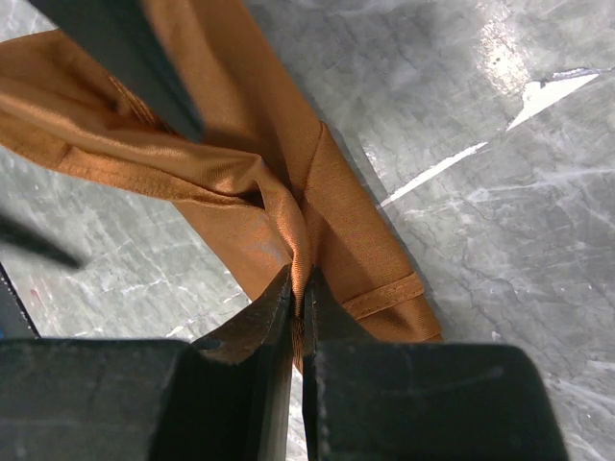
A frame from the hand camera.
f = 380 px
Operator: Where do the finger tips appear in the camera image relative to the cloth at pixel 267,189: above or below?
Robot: Below
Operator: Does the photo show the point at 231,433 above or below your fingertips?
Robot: Below
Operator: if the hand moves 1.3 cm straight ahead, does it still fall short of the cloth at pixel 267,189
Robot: Yep
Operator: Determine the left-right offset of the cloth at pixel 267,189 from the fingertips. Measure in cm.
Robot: Left: 1.5 cm
